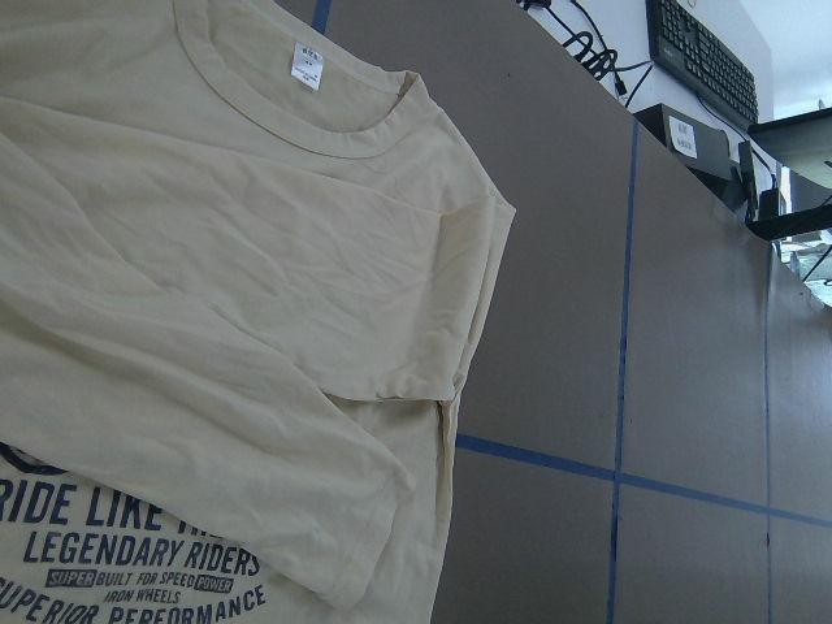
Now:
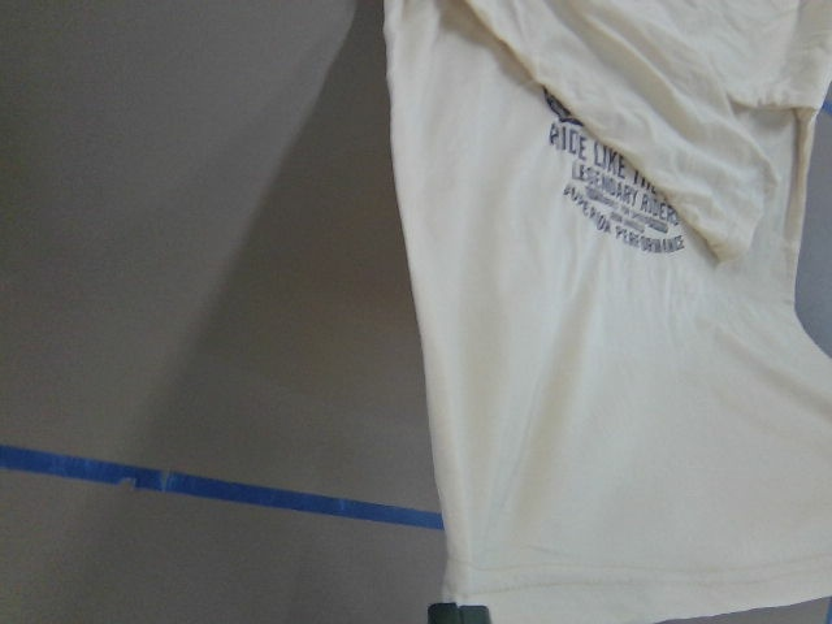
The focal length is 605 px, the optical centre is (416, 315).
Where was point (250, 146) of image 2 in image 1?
out of view
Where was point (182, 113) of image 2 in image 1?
out of view
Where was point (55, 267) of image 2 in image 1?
out of view
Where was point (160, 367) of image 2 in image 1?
out of view
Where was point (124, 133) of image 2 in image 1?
out of view
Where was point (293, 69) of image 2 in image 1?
out of view
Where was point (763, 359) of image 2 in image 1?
out of view
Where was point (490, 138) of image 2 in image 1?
out of view
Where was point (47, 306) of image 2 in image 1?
out of view
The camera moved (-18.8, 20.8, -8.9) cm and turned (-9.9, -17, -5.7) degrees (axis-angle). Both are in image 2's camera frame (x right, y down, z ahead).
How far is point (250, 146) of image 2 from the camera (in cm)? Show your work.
Same point in image 1: out of view, so can't triangulate
Depth by eye ≈ 31.0 cm
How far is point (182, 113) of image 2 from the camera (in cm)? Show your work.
Same point in image 1: out of view, so can't triangulate
Depth by eye ≈ 29.5 cm
